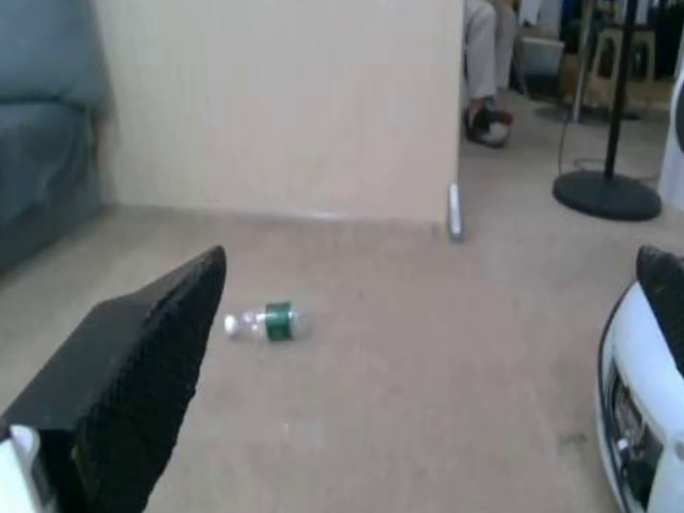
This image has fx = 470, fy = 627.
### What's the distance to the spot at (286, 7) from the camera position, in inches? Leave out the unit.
58.8

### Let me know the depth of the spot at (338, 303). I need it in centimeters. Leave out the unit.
122.6

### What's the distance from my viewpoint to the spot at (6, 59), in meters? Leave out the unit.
1.514

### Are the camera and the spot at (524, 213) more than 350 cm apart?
No.

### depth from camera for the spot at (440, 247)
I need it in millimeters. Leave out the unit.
1492

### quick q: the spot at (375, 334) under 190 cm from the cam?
Yes.

